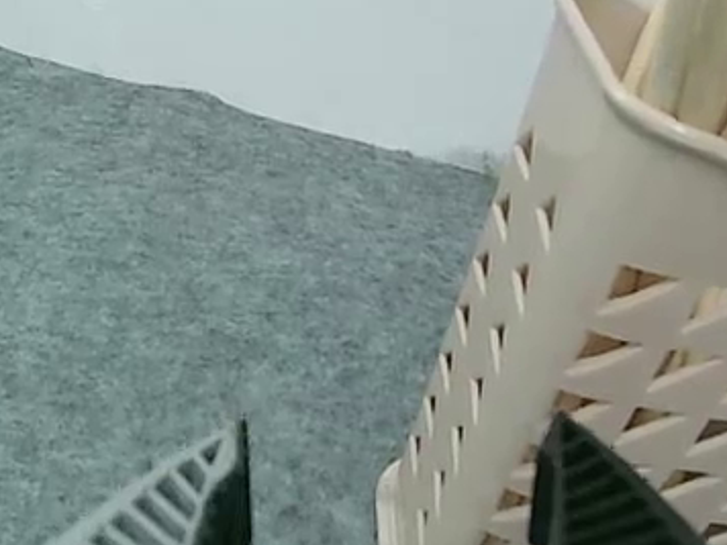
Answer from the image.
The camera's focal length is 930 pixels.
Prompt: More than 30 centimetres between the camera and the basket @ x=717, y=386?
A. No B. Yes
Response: A. No

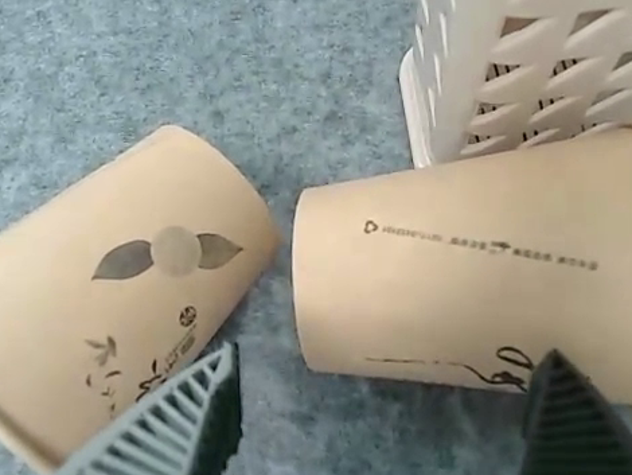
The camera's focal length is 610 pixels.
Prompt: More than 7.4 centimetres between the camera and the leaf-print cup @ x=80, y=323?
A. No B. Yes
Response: B. Yes

